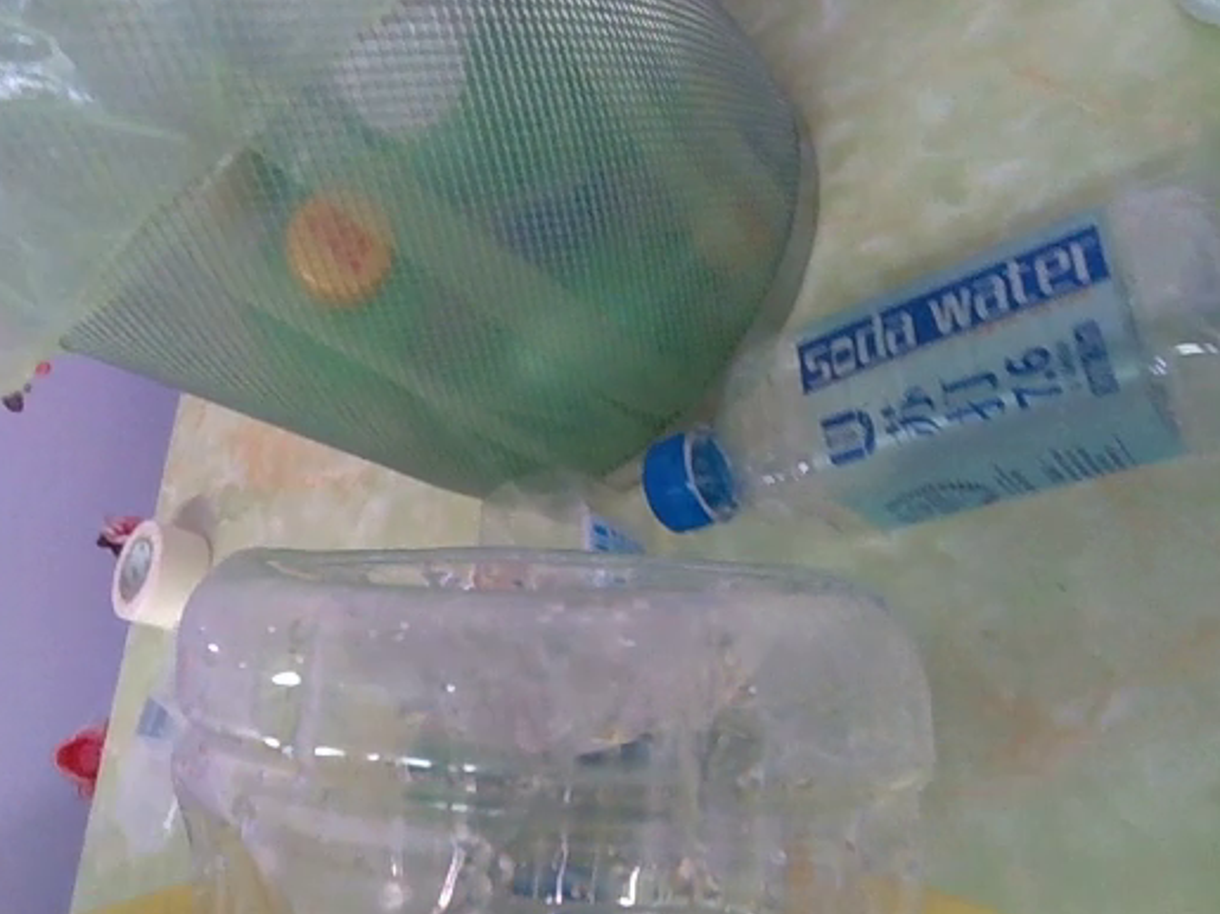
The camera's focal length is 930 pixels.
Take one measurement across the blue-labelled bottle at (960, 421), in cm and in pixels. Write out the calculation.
Physical span: about 6.4 cm
Opposite edges: (917, 281), (986, 505)
Span in the image = sqrt((986 - 917)^2 + (505 - 281)^2) = 234 px
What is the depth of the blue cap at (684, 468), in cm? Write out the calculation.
Physical span: about 3.0 cm
Opposite edges: (675, 437), (701, 525)
Span in the image = sqrt((701 - 675)^2 + (525 - 437)^2) = 92 px
Depth = focal length * physical span / span in the image = 930 * 3.0 / 92 = 30.3 cm
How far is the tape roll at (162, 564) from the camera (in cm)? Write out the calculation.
Physical span: about 6.5 cm
Opposite edges: (144, 623), (176, 526)
Span in the image = sqrt((176 - 144)^2 + (623 - 526)^2) = 102 px
Depth = focal length * physical span / span in the image = 930 * 6.5 / 102 = 59.3 cm
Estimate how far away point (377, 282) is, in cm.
25.2
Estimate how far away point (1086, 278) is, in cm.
21.0
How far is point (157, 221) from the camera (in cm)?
20.9
